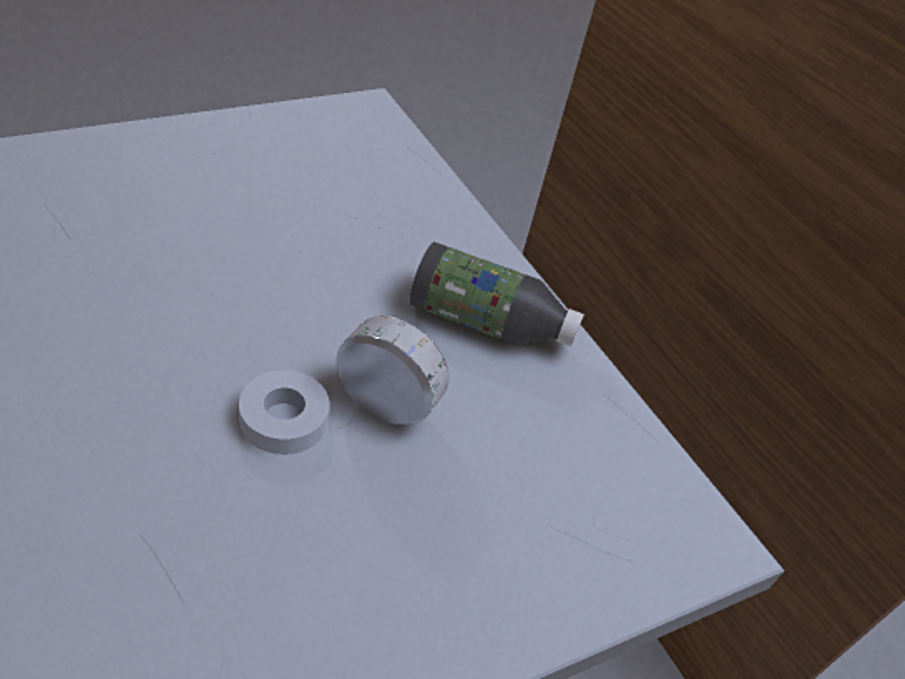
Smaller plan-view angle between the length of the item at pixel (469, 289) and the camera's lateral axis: 21 degrees
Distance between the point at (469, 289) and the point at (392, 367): 13.2 centimeters
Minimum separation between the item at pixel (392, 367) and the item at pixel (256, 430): 1.4 centimeters
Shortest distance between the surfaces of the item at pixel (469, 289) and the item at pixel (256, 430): 12.6 centimeters
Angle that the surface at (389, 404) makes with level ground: 90 degrees
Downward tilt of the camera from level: 44 degrees
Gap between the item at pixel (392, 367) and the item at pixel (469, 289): 8.3 centimeters
